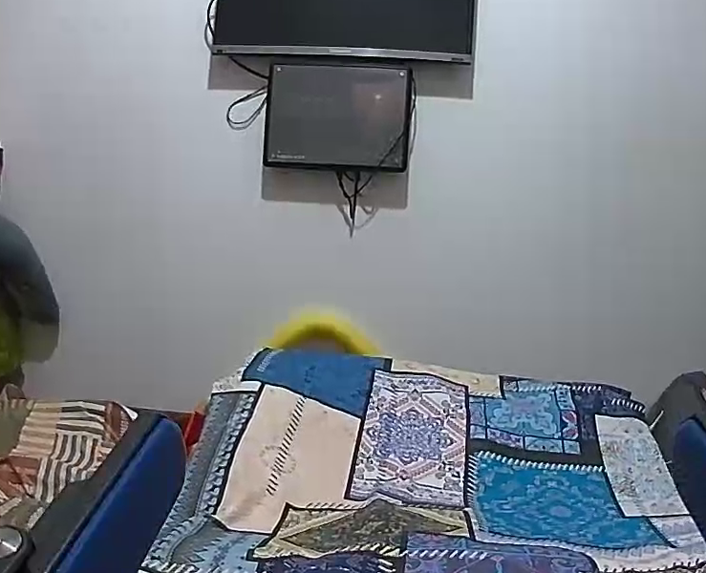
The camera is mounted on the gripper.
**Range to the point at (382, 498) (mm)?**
757 millimeters

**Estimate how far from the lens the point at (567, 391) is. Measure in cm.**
102.8 centimeters

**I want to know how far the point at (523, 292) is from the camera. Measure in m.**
1.709 meters

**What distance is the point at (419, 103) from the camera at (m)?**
1.613 meters

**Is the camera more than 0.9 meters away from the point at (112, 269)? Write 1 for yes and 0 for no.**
1

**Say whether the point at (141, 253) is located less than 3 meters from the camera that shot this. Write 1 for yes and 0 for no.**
1

